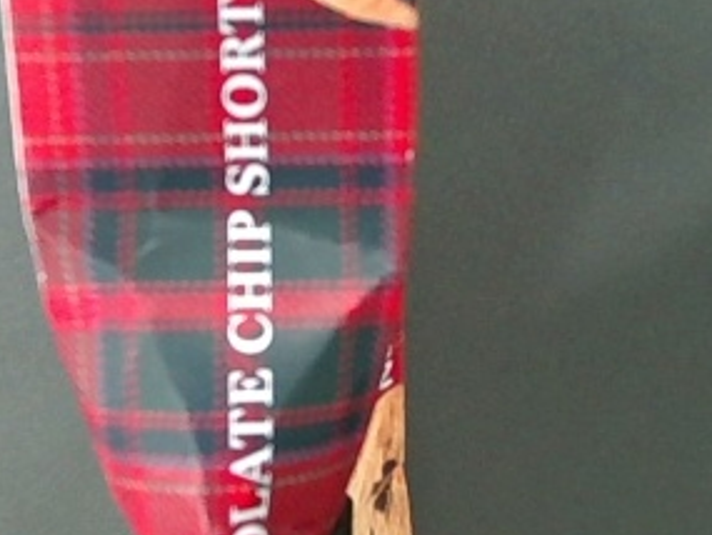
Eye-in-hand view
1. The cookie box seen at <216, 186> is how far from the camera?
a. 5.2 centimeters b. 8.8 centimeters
b
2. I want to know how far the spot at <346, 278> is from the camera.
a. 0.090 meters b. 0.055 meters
a
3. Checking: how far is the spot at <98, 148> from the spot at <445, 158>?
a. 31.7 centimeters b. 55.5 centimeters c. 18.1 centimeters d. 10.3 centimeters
d
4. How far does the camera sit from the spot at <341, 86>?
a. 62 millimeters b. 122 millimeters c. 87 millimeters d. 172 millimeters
c
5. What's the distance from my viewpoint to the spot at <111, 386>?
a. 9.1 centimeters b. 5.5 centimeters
a
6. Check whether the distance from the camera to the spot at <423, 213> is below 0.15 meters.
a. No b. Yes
a
